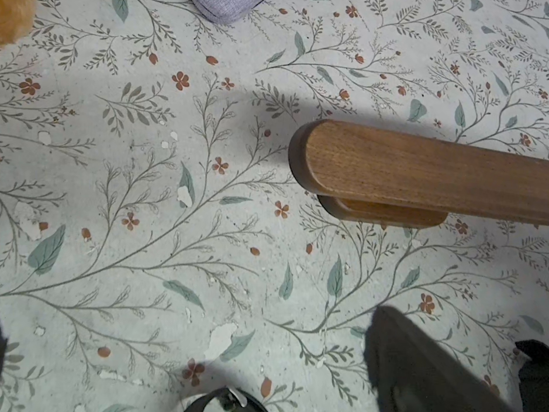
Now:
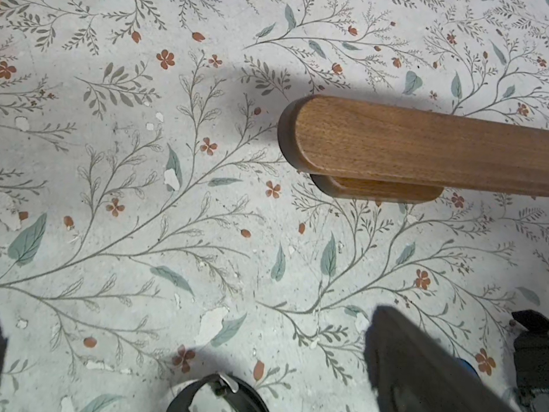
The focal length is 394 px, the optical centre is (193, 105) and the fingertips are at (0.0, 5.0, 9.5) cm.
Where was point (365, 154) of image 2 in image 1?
[372, 177]
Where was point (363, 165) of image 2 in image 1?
[371, 188]
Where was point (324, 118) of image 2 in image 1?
[333, 142]
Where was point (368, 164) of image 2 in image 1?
[374, 187]
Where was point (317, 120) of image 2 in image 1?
[326, 143]
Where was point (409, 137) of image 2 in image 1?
[414, 163]
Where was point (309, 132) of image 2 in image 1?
[319, 154]
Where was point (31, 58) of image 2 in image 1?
[54, 76]
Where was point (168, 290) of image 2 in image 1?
[179, 304]
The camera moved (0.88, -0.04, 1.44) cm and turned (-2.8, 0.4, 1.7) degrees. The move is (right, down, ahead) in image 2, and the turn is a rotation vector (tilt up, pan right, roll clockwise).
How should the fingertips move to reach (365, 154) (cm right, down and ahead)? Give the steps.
Same point in image 1: (372, 177)
Lens distortion: small
With the camera's turn undone = (372, 177) rotated by (2.8, -0.4, -1.7) degrees = (369, 152)
Parallax in x = 369 − 365 = 4 px, too small to triangulate
Depth by eye ≈ 25.3 cm
Right of the camera ≈ 11.1 cm
Down from the camera ≈ 2.9 cm
From the fingertips = (right, down, depth) − fingertips = (11.1, 2.9, 25.3) − (0.0, 5.0, 9.5) = (11.1, -2.1, 15.8) cm
Between the fingers? no
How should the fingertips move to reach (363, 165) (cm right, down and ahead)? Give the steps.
Same point in image 1: (371, 188)
Lens distortion: small
With the camera's turn undone = (371, 188) rotated by (2.8, -0.4, -1.7) degrees = (368, 163)
Parallax in x = 368 − 363 = 5 px, too small to triangulate
Depth by eye ≈ 25.2 cm
Right of the camera ≈ 11.0 cm
Down from the camera ≈ 3.6 cm
From the fingertips = (right, down, depth) − fingertips = (11.0, 3.6, 25.2) − (0.0, 5.0, 9.5) = (11.0, -1.4, 15.7) cm
Between the fingers? no
